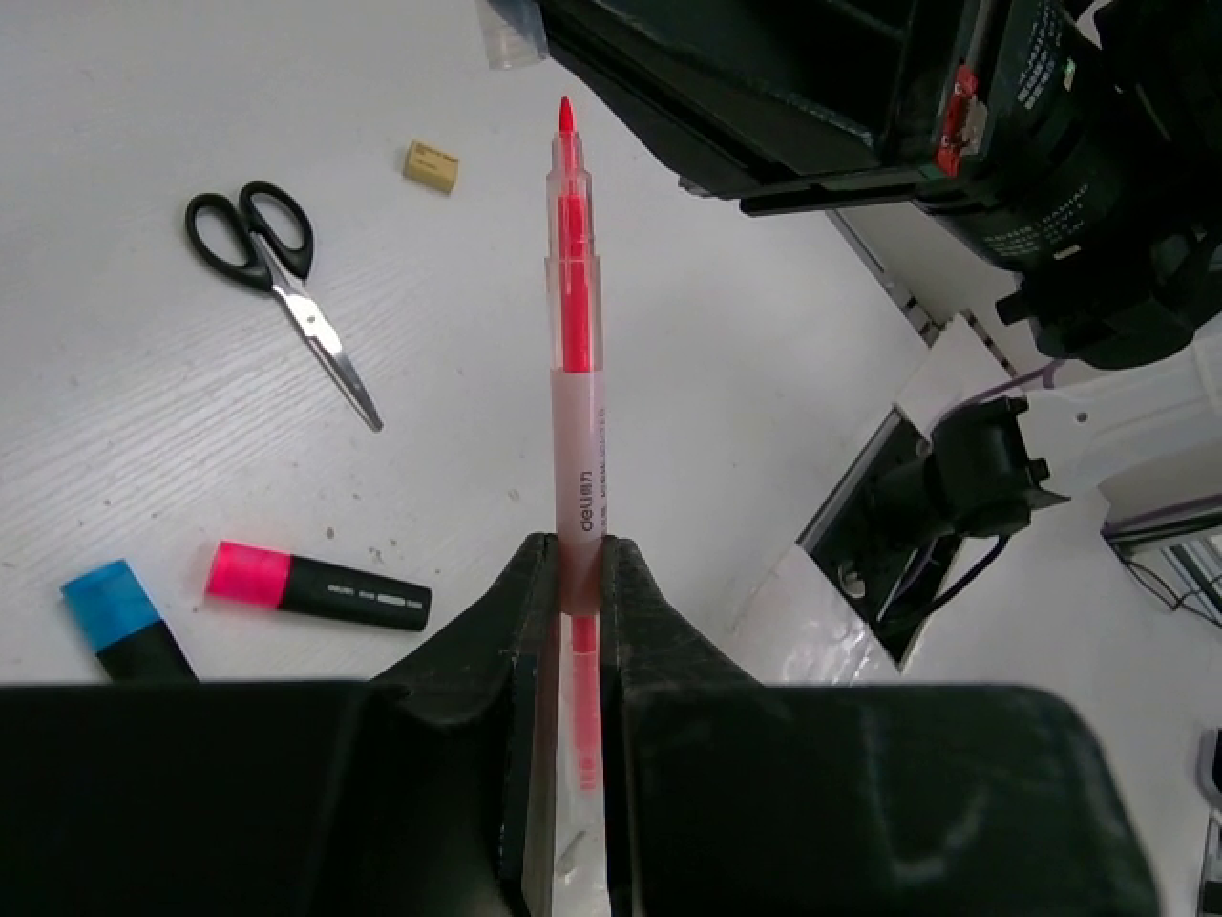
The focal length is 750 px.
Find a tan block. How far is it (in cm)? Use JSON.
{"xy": [432, 169], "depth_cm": 48.3}
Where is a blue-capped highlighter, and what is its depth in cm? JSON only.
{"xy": [125, 621], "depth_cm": 31.3}
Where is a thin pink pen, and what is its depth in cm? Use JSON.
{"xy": [571, 363], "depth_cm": 13.4}
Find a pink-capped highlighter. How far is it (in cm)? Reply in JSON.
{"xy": [317, 585], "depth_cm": 35.8}
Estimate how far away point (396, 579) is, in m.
0.386
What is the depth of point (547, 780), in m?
0.094
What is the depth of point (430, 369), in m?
0.446
